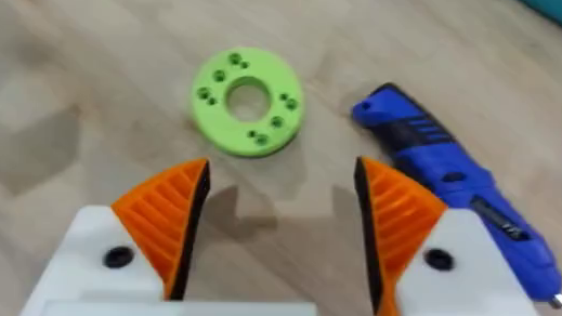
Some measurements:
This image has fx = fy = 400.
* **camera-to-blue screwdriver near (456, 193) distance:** 29.8 cm
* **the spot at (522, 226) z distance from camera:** 28.7 cm
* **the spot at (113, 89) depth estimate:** 31.9 cm
